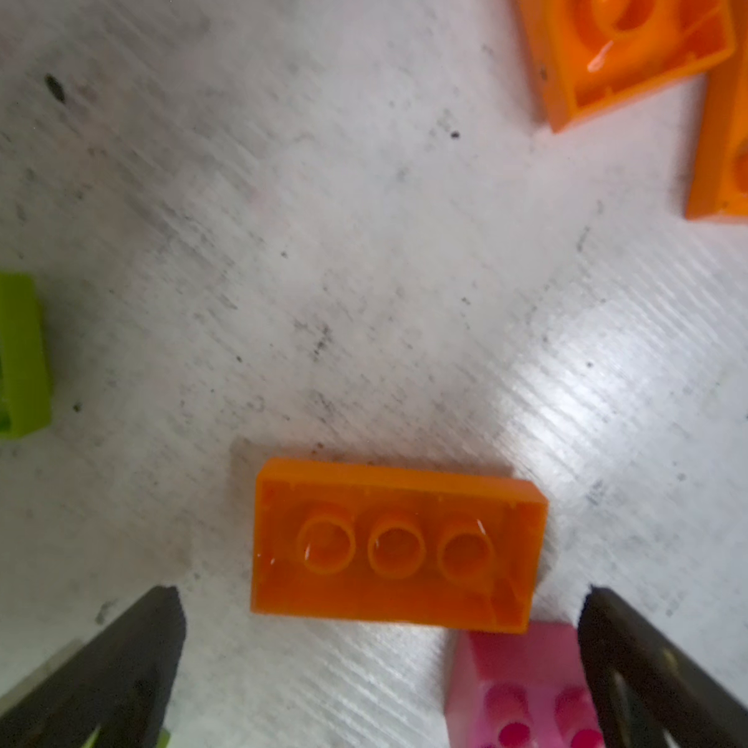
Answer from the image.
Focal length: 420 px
From the hand camera's perspective, the orange brick at (397, 546) is offset from the gripper centerline by 1.2 centimeters up.
From the hand camera's perspective, the pink brick at (515, 687) is offset from the gripper centerline by 1.4 centimeters down.
To be in line with the orange brick at (397, 546), the fingertips should slide 0.4 centimeters to the right.
Relative to the gripper, the pink brick at (515, 687) is on the right.
Counting only the direction the gripper points, the orange brick at (397, 546) is ahead of the jaw tips by 0.5 centimeters.
